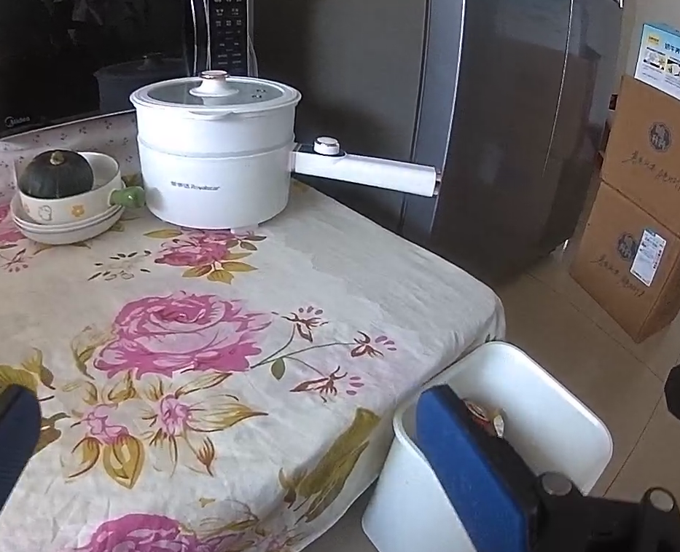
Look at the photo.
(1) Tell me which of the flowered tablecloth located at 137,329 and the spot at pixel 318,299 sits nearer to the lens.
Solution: the flowered tablecloth located at 137,329
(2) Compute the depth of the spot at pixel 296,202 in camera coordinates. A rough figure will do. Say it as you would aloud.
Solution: sixty-nine centimetres
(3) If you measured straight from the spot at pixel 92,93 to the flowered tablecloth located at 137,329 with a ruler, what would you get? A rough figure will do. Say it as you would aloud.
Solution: forty-two centimetres
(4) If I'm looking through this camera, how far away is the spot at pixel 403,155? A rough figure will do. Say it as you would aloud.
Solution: seventy-four centimetres
